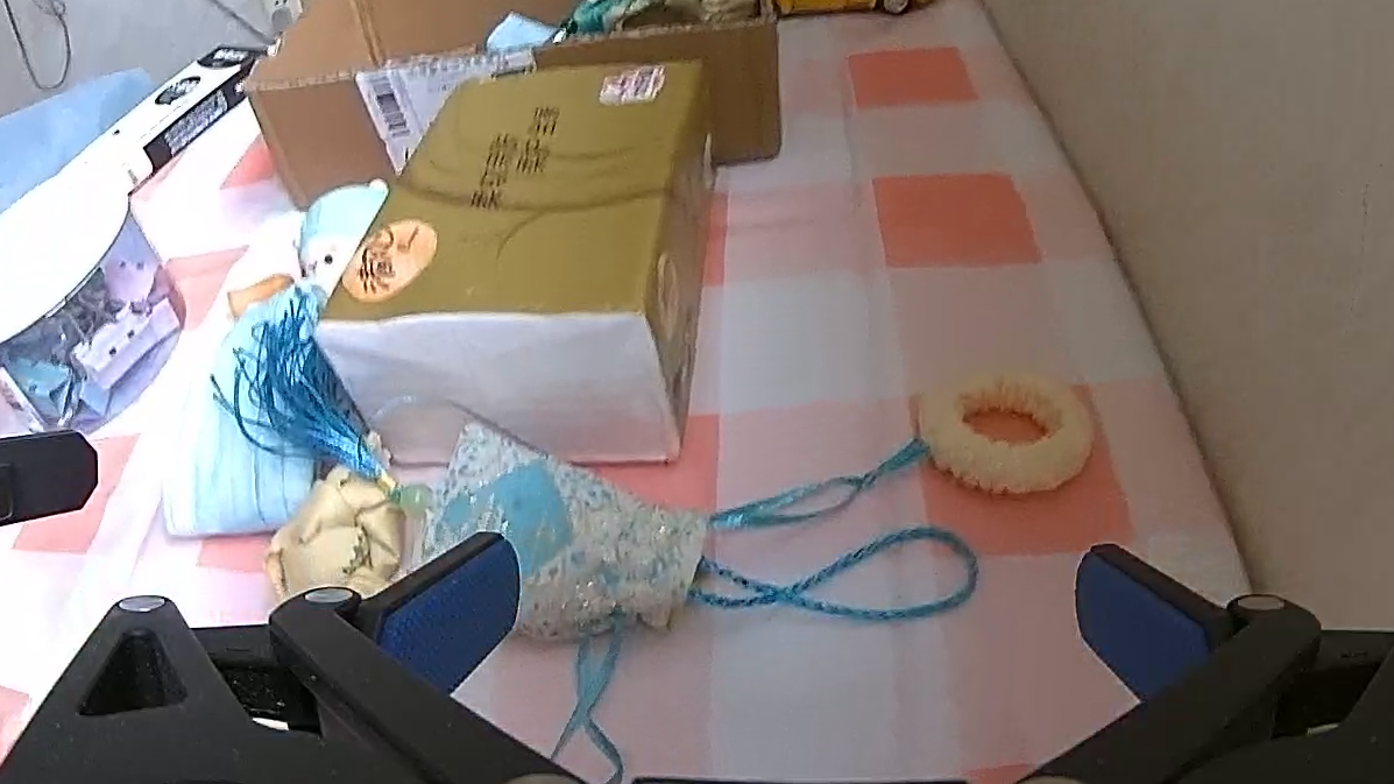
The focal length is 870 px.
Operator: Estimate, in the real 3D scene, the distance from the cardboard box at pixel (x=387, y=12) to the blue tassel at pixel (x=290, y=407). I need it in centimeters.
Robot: The real-world distance between the cardboard box at pixel (x=387, y=12) and the blue tassel at pixel (x=290, y=407) is approximately 28.2cm.
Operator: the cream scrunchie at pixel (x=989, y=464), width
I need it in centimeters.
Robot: The width across the cream scrunchie at pixel (x=989, y=464) works out to 4.8cm.
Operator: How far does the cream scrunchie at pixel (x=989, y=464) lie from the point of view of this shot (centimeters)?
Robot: From the viewpoint of this photo, the cream scrunchie at pixel (x=989, y=464) is 22.3cm away.
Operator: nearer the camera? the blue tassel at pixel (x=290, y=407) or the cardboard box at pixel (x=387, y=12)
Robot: Between the blue tassel at pixel (x=290, y=407) and the cardboard box at pixel (x=387, y=12), the lens is nearest to the blue tassel.
